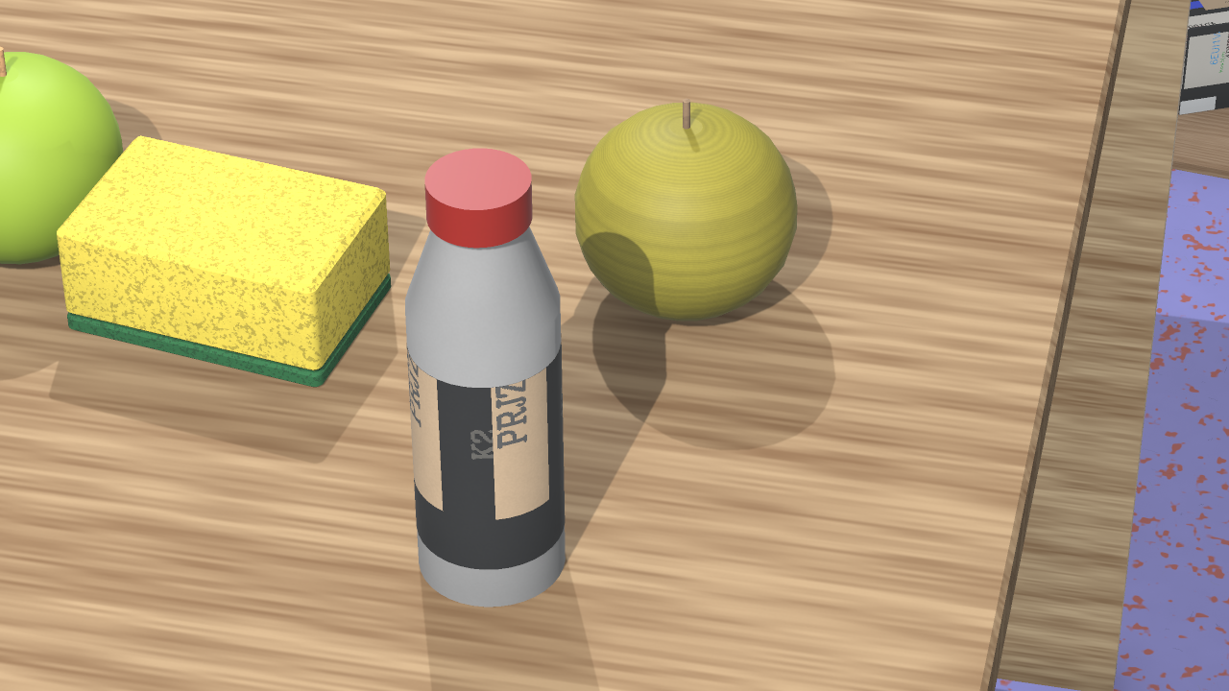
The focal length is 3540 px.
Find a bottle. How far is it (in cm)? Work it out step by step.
Position in the image: (485, 387)
Opposite edges: (408, 379), (560, 375)
Apparent size = sqrt((560 - 408)^2 + (379 - 375)^2) = 152 px
Physical size ≈ 4.4 cm
Depth = focal length * physical size / apparent size = 3540 * 4.4 / 152 = 102.5 cm
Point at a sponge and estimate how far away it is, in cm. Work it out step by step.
Position in the image: (226, 260)
Opposite edges: (62, 224), (384, 296)
Apparent size = sqrt((384 - 62)^2 + (296 - 224)^2) = 330 px
Physical size ≈ 10.9 cm
Depth = focal length * physical size / apparent size = 3540 * 10.9 / 330 = 116.9 cm
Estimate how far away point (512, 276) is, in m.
1.00
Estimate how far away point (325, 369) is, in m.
1.14
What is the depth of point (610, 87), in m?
1.28
